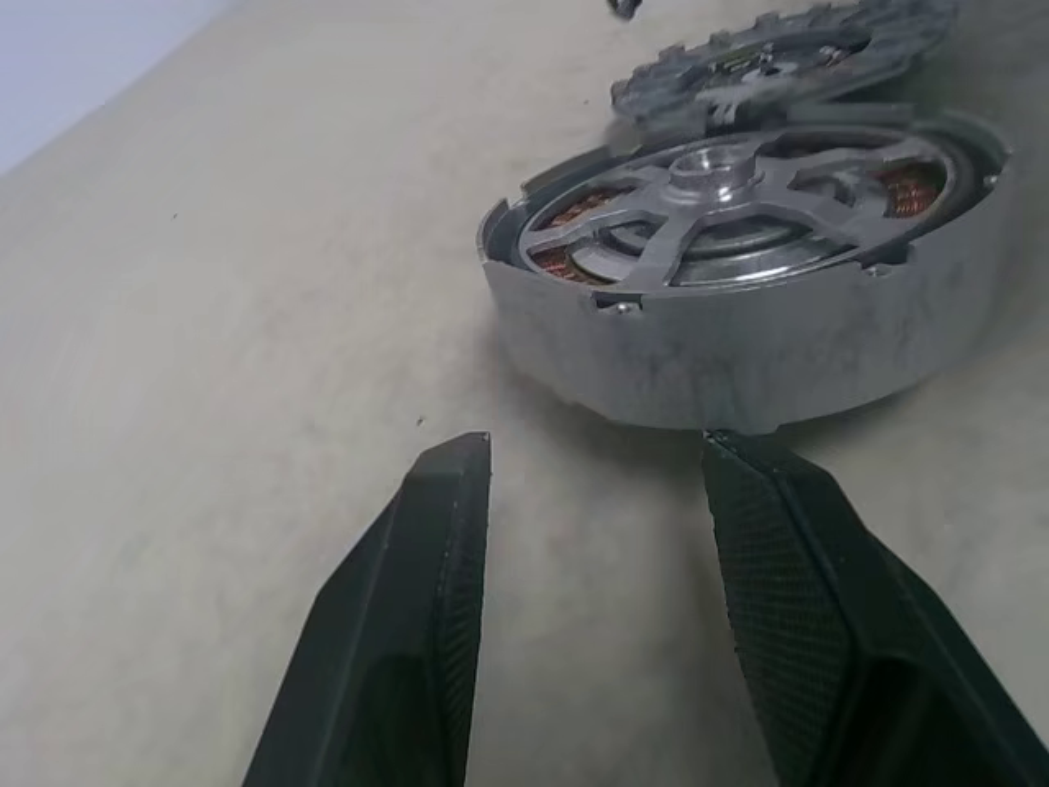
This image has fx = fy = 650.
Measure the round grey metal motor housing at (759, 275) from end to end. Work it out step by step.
Physical span ~ 8.4 cm
Edge pixels: (501, 326), (1001, 228)
Apparent span = sqrt((1001 - 501)**2 + (326 - 228)**2) = 510 px
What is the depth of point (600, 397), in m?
0.113
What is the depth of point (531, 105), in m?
0.242
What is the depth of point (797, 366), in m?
0.093
